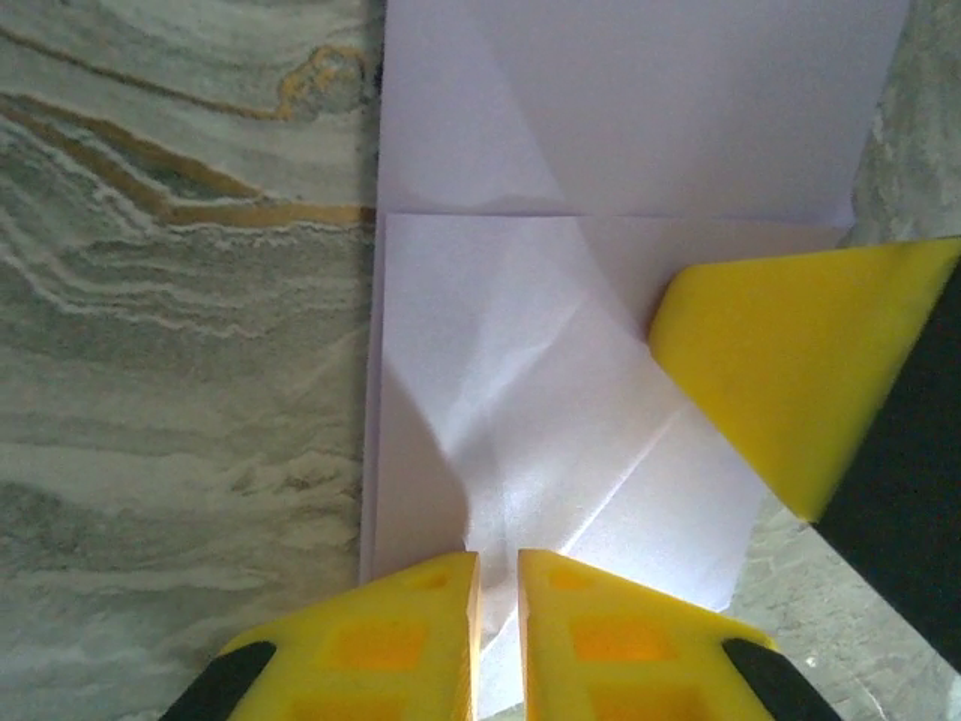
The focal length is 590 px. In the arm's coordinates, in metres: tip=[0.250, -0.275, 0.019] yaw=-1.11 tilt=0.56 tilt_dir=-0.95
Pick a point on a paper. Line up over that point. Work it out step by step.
Paper: at (535, 428)
Spot straight below the gripper: (479, 564)
Error right in the image ~ 0.010 m
Error up in the image ~ 0.023 m
Image right, in the arm's axes = (cos(yaw), sin(yaw)) = (cos(-1.11), sin(-1.11)) = (0.445, -0.896)
Image up, in the arm's axes = (-sin(yaw), cos(yaw)) = (0.896, 0.445)
Move = error right * image right + error up * image up = 0.010 * (0.445, -0.896) + 0.023 * (0.896, 0.445) = (0.025, 0.001) m
New position = tip + move = (0.250, -0.275) + (0.025, 0.001) = (0.275, -0.274) m
Length of the move = sqrt(0.025**2 + 0.001**2) = 0.025 m
Lined up before moving (within 0.02 m)? 0.025 >= 0.02, so no
